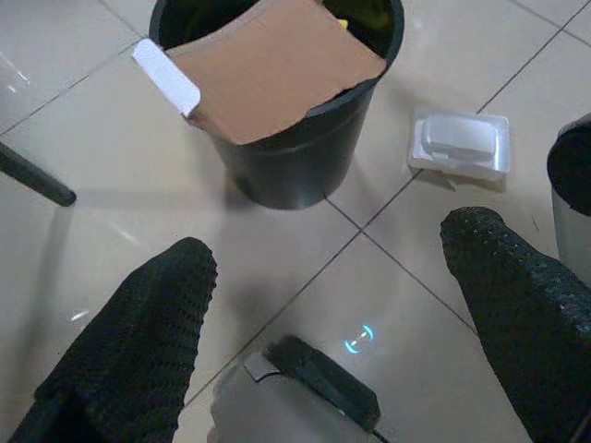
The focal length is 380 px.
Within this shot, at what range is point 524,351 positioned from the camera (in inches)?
2.69

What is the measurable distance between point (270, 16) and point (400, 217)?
13.54 inches

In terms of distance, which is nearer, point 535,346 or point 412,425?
point 535,346

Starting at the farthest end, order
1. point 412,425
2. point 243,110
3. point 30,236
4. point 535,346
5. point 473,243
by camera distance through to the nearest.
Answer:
point 30,236
point 412,425
point 243,110
point 473,243
point 535,346

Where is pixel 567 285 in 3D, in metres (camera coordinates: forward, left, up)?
(0.063, -0.045, -0.011)

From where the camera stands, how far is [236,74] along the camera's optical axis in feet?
1.08

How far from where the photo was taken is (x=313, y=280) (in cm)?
55.1

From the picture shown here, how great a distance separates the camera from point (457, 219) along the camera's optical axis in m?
0.09

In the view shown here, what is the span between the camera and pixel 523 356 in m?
0.07

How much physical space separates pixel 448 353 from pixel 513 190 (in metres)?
0.27

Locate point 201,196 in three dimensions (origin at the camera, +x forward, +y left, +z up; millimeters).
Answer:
(598, 155, 40)

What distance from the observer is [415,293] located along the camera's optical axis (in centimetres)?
54.1

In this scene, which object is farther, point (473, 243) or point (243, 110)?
point (243, 110)

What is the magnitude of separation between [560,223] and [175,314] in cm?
44.9

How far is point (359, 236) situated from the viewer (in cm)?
57.3

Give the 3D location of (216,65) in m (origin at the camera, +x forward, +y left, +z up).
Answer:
(0.334, 0.074, 0.139)

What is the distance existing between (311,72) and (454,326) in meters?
0.40

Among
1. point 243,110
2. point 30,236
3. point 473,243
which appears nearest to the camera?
point 473,243

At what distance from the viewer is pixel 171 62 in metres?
0.28

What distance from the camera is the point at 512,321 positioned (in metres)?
0.07

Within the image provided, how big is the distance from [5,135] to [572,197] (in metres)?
0.83

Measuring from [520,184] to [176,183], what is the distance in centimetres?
54.0

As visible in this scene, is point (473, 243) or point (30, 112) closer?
point (473, 243)
